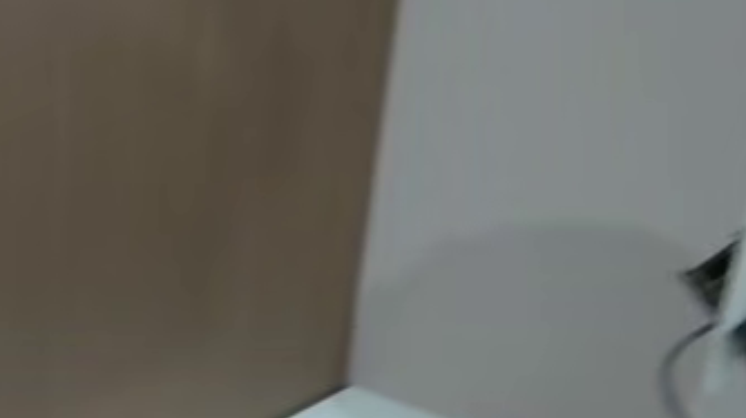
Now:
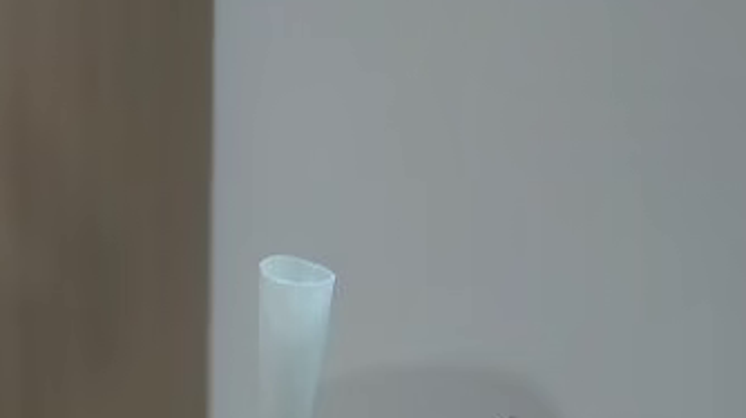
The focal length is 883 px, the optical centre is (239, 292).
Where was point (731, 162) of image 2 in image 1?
out of view
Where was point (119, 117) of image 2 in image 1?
out of view
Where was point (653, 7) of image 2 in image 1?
out of view
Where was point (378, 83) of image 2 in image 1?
out of view
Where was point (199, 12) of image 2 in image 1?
out of view
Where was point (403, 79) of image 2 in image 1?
out of view
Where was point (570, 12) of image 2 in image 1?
out of view
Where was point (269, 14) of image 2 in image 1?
out of view
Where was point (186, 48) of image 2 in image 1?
out of view
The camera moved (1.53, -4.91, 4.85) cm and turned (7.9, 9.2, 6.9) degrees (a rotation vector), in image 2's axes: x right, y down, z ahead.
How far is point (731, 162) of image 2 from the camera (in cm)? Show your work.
Same point in image 1: out of view, so can't triangulate
Estimated depth ≈ 68.5 cm
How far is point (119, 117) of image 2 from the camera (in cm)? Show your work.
Same point in image 1: out of view, so can't triangulate
Estimated depth ≈ 71.2 cm
